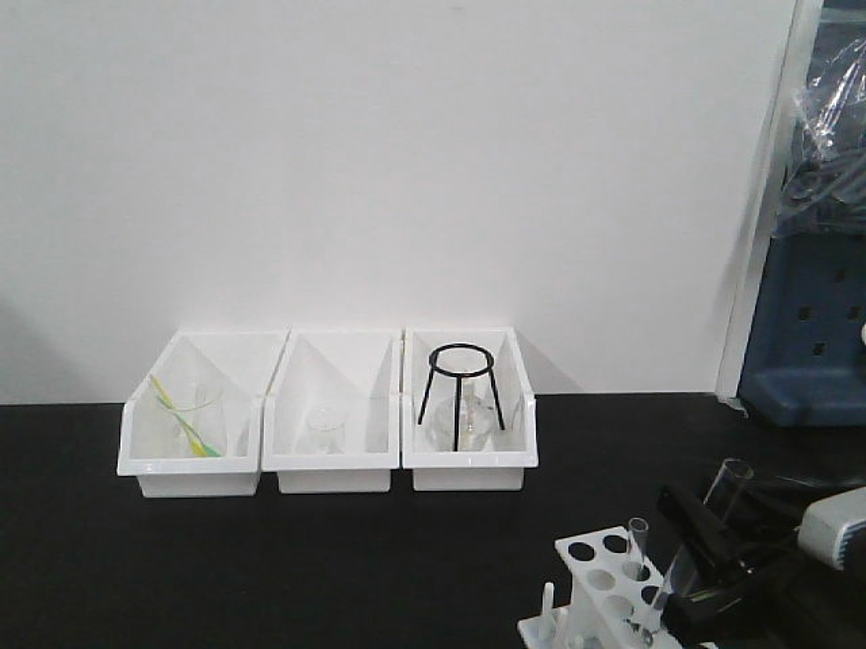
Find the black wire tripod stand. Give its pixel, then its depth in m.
(459, 361), 0.945 m
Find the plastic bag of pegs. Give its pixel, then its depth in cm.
(824, 191), 77.3 cm
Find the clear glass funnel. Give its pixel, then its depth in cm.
(204, 425), 90.8 cm
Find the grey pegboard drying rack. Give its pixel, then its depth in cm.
(804, 365), 94.4 cm
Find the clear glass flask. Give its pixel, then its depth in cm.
(478, 422), 87.4 cm
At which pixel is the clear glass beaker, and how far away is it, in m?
(325, 423), 0.902 m
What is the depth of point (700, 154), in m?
0.857
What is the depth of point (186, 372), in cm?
92.4
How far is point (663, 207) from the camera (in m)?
0.884
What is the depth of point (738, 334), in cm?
94.7
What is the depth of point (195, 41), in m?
0.784
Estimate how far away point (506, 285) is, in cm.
91.9
